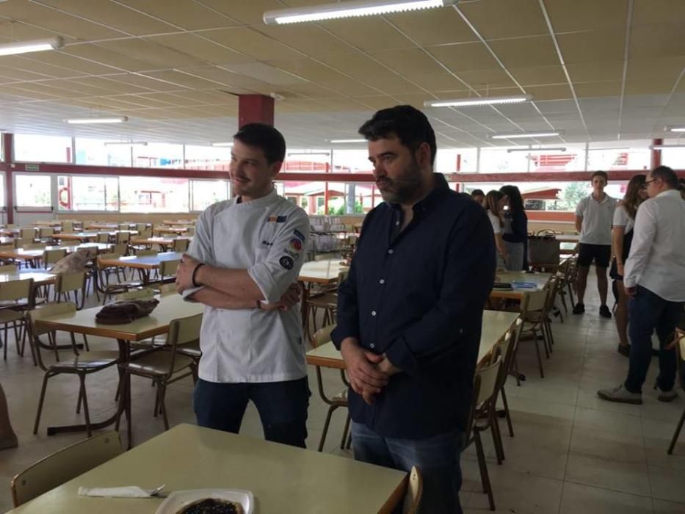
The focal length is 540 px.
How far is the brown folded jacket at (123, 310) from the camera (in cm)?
323.0
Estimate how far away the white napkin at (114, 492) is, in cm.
130.5
